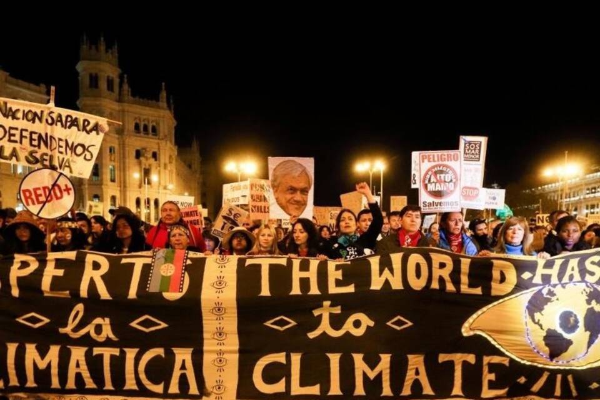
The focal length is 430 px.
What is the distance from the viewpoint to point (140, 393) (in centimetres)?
373

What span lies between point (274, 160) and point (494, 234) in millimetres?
4235

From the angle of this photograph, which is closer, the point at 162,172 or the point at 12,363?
the point at 12,363

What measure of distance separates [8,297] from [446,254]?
396 cm

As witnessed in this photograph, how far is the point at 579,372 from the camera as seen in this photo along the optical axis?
12.5 ft

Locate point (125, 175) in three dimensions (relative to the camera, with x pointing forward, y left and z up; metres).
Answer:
(62.50, 25.20, 3.48)

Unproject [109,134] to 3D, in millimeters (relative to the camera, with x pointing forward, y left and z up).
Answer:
(59438, 26290, 8993)

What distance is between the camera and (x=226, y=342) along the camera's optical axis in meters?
3.81

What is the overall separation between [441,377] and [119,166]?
212 ft

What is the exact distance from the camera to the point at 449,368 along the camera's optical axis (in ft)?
12.4

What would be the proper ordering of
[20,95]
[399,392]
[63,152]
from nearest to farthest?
[399,392] → [63,152] → [20,95]

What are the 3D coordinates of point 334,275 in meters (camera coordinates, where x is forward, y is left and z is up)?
(3.92, -0.31, -0.69)

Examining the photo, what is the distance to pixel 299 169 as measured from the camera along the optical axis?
6945 millimetres

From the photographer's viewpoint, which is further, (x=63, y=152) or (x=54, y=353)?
(x=63, y=152)

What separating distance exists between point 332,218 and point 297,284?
1000cm

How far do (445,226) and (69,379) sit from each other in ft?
15.6

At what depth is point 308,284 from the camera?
3.89 m

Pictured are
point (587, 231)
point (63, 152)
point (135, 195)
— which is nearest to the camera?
point (63, 152)

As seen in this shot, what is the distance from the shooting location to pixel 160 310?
382cm

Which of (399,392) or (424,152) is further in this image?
(424,152)

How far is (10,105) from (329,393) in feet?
14.3

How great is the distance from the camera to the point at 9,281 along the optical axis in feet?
12.6

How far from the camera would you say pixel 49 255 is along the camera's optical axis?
3951 millimetres
